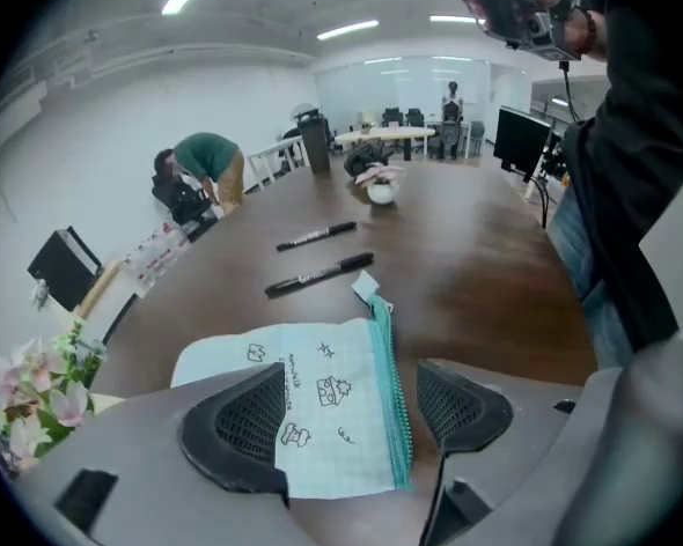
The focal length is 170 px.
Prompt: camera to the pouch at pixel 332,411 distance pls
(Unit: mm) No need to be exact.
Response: Looks like 120 mm.

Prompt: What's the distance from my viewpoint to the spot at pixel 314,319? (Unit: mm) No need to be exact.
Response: 186 mm, roughly.

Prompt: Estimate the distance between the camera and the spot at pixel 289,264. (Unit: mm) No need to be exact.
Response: Depth: 258 mm.

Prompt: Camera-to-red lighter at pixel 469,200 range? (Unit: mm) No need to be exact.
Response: I don't see the red lighter anywhere in the frame.

